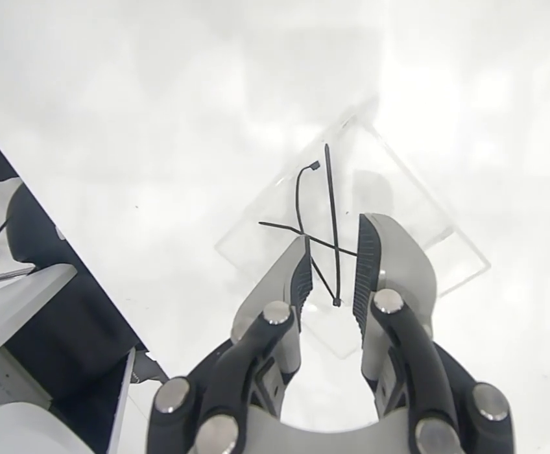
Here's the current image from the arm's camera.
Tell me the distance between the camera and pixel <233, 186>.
18.2 cm.
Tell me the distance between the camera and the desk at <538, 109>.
11.8 cm.
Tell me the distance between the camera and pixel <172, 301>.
23.0 cm.
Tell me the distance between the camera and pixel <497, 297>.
15.4 cm.
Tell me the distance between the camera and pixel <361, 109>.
14.5 cm.
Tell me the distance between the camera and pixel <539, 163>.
12.5 cm.
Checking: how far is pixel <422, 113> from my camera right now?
13.6 cm.
